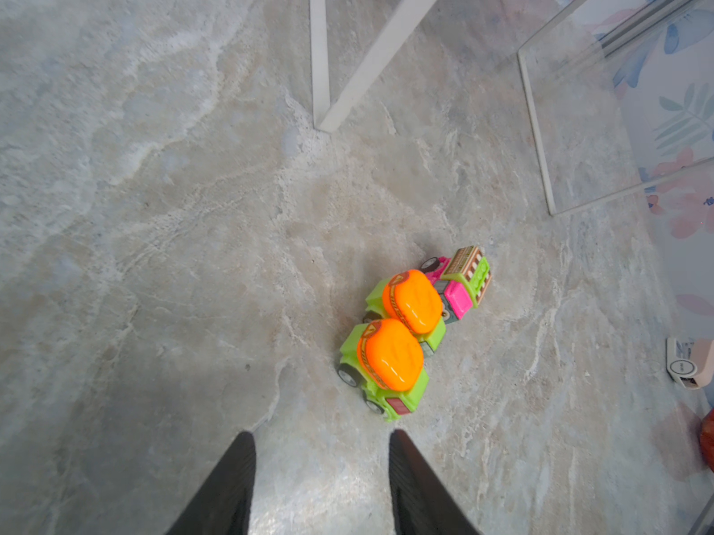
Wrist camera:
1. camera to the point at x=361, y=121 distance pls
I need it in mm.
211
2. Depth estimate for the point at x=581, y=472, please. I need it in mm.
275
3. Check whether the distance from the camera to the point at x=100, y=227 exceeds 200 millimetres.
no
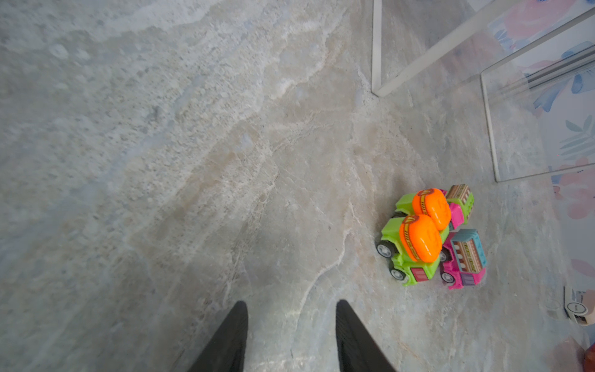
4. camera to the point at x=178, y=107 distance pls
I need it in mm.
112
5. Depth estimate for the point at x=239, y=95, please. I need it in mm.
132
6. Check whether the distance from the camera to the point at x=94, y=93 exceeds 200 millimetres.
no
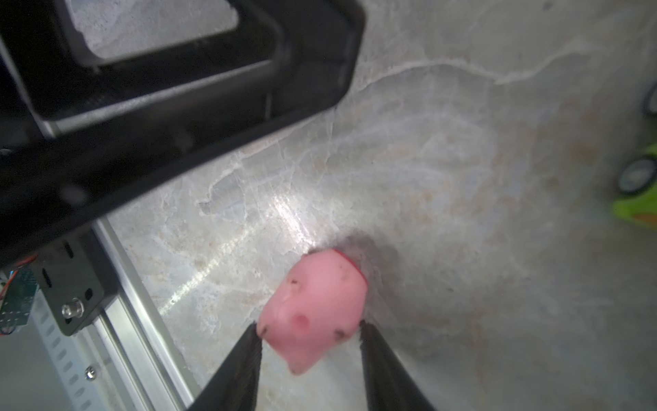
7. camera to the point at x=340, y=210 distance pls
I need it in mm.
104
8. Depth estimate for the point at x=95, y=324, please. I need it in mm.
176
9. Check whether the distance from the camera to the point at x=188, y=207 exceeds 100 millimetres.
yes
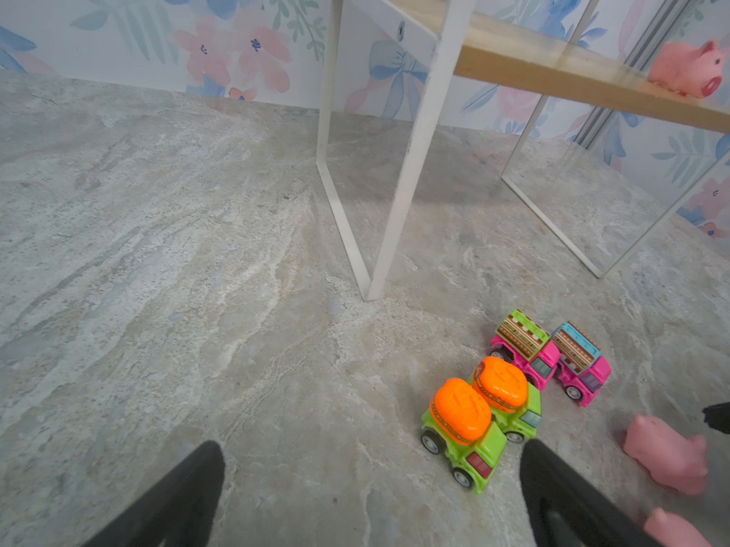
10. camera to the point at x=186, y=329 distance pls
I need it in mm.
197
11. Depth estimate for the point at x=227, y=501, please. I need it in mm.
144
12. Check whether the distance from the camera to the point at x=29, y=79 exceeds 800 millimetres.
no
